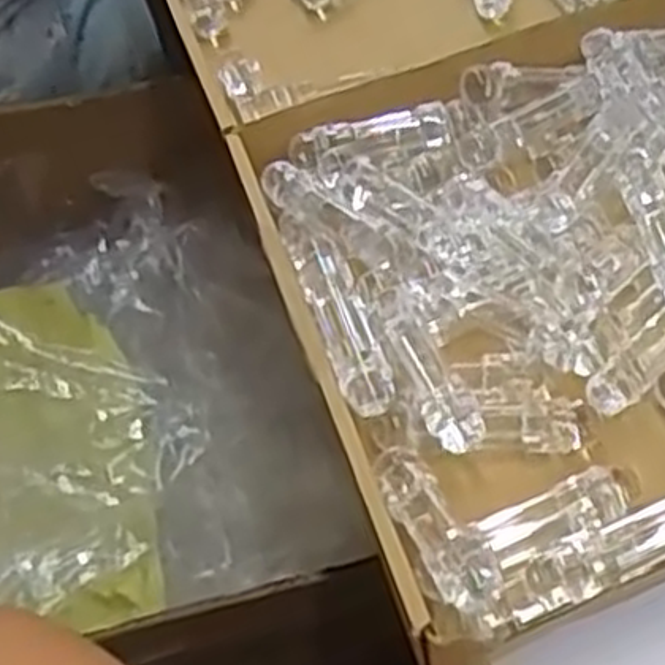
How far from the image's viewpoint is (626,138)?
52.3cm

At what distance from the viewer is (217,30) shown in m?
0.654

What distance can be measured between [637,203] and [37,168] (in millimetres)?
515

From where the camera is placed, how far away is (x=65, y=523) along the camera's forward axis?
2.178ft

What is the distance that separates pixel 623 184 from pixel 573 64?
92mm

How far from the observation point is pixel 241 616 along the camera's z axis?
560mm

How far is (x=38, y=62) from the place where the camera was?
34.08 inches

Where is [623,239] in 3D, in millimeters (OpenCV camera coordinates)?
(139, -44, 495)

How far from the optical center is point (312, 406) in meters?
0.762

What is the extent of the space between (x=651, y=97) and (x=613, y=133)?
0.092 feet

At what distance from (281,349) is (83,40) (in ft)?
1.027

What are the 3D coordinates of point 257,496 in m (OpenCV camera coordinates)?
(-0.049, 0.108, 0.753)

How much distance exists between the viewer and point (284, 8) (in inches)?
26.17

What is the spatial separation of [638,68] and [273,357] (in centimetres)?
36.1

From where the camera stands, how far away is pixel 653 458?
456mm

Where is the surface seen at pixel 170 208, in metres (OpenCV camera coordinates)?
(-0.132, -0.104, 0.887)

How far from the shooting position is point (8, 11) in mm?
858

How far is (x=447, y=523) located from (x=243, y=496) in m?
0.333
